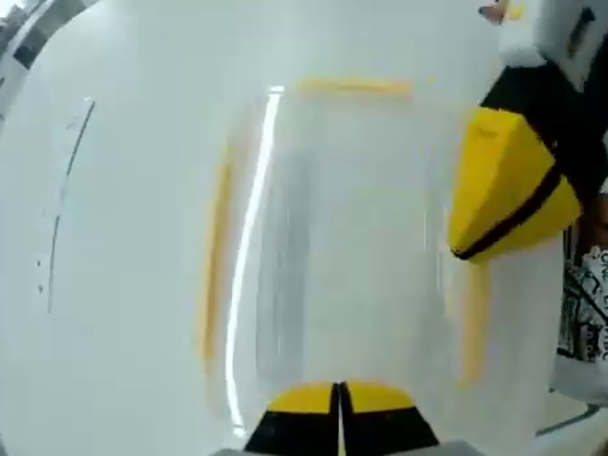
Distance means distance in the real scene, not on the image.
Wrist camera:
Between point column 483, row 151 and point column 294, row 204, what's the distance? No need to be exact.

0.15 m.

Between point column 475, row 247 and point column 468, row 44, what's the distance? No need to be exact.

0.28 m.

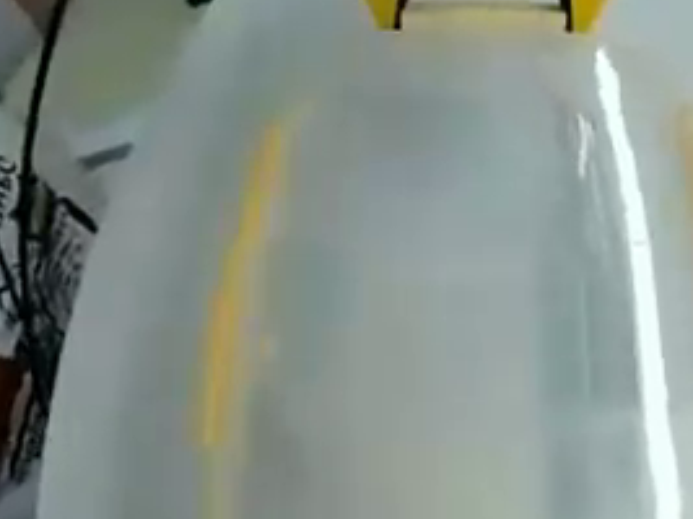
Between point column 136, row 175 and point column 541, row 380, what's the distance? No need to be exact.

0.25 m.

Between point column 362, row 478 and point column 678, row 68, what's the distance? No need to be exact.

0.30 m.

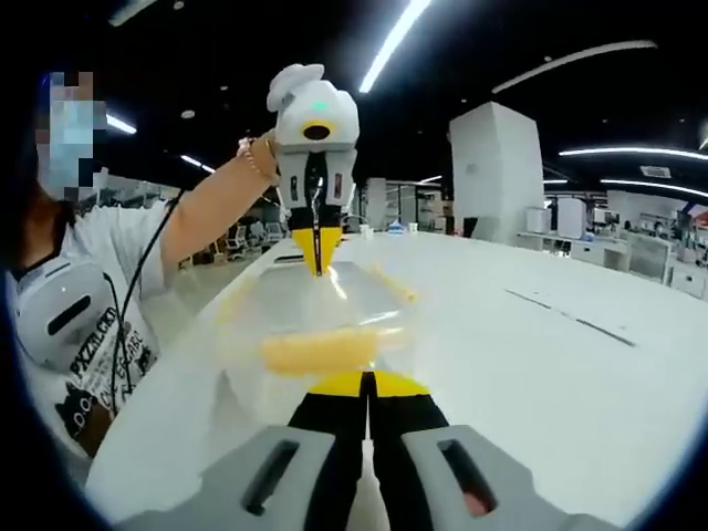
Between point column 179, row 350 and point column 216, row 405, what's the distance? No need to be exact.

0.13 m.

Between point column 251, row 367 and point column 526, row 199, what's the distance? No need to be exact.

3.49 m.

